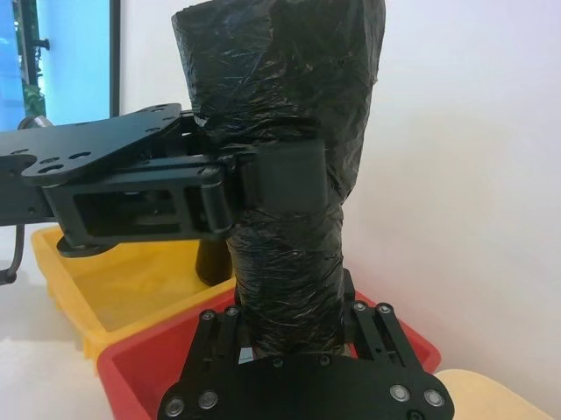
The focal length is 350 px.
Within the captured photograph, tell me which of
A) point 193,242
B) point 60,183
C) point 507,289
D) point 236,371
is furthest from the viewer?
point 193,242

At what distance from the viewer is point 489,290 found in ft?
1.114

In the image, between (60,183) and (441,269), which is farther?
(441,269)

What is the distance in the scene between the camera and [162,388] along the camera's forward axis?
303 mm

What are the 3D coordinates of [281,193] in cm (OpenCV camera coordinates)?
(0.0, -0.5, 10.1)

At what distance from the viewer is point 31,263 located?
1.325 feet

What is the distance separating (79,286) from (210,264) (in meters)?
0.149

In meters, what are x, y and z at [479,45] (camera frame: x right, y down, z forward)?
(0.171, -0.143, 0.296)

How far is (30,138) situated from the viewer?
0.129 metres

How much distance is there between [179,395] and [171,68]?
0.653 m

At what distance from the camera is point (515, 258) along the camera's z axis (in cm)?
31.7

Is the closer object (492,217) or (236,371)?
(236,371)

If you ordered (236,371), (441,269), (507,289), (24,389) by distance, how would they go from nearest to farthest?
1. (236,371)
2. (24,389)
3. (507,289)
4. (441,269)

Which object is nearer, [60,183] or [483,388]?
[60,183]

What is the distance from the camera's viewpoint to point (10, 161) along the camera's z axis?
106mm

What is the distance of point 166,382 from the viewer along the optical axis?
12.12 inches

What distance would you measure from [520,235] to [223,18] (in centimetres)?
33.0

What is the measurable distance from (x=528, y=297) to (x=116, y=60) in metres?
0.852

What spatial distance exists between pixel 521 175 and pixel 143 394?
37.7 cm

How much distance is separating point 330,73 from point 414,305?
1.188 ft

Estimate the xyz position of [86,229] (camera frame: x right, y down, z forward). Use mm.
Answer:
(-52, 5, 92)

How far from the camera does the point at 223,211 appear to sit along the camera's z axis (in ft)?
0.323

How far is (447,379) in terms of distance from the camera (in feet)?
0.961
